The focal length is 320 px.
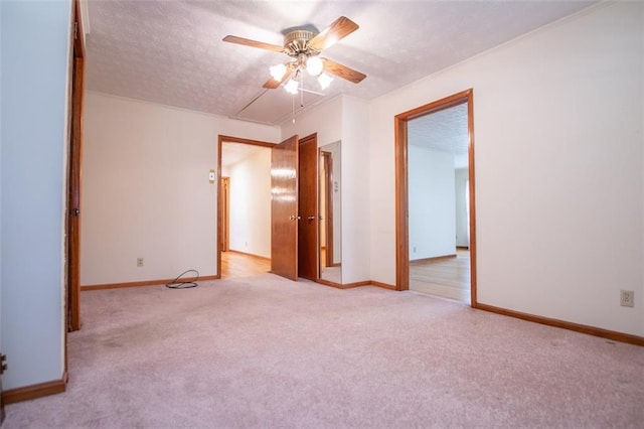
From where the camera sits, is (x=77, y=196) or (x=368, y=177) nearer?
(x=77, y=196)

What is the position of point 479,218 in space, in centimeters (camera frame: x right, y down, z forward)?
(148, 3, 297)

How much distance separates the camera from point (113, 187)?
4008mm

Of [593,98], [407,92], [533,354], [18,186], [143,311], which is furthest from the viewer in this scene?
[407,92]

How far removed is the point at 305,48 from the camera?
245cm

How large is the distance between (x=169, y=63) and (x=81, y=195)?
1.53 meters

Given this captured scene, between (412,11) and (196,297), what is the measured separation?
10.9 feet

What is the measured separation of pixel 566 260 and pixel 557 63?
1529 mm

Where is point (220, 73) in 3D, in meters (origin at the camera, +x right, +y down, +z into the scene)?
(-1.05, -1.47, 3.29)

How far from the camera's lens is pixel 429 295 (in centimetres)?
354

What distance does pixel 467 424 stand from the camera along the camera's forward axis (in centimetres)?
127

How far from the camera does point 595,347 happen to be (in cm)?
203

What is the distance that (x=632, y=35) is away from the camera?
2.15 m

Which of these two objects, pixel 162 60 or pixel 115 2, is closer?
pixel 115 2

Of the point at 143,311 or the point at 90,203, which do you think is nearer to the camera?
the point at 143,311

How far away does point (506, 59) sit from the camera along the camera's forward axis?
2.79 metres

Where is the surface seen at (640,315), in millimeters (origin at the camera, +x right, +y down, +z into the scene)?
(2092, 664, 2084)

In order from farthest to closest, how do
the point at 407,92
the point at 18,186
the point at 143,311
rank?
the point at 407,92
the point at 143,311
the point at 18,186

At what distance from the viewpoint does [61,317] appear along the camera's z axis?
1.51 meters

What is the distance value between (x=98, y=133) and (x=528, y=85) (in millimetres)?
4694

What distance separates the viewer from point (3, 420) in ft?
4.18

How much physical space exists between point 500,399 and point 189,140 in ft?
14.8

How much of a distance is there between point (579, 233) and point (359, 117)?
8.71ft
